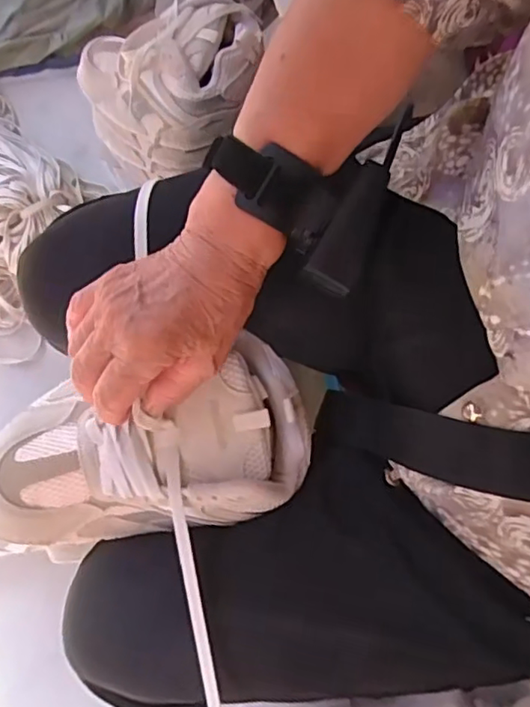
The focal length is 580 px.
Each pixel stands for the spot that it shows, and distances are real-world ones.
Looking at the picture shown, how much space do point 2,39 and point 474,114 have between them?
0.814 meters

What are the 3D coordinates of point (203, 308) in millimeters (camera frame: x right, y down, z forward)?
(-32, -25, 300)

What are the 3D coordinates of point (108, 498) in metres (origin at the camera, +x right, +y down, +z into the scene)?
(-0.098, 0.088, 0.377)

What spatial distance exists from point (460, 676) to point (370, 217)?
271mm

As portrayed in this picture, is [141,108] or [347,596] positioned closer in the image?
[347,596]

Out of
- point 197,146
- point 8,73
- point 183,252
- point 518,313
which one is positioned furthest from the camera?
point 8,73

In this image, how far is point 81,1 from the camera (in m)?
0.800

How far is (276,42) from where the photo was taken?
266 mm

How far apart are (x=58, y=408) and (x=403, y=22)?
1.014ft

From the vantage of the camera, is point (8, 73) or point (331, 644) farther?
point (8, 73)

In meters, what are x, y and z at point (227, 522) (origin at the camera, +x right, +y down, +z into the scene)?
(-0.025, 0.105, 0.388)

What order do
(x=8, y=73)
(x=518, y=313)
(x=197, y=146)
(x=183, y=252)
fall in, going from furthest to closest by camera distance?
(x=8, y=73) → (x=197, y=146) → (x=183, y=252) → (x=518, y=313)

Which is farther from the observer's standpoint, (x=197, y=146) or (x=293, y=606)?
(x=197, y=146)

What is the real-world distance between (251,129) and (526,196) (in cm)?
13.6

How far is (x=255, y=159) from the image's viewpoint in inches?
10.97

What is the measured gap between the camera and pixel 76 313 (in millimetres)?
339

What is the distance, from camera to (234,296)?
1.002 ft

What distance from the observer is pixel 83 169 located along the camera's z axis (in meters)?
0.828

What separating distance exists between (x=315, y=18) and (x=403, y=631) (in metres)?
0.323

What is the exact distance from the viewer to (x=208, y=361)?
31.5 centimetres

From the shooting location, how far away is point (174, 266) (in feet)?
1.010

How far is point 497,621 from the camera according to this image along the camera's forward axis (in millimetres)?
336
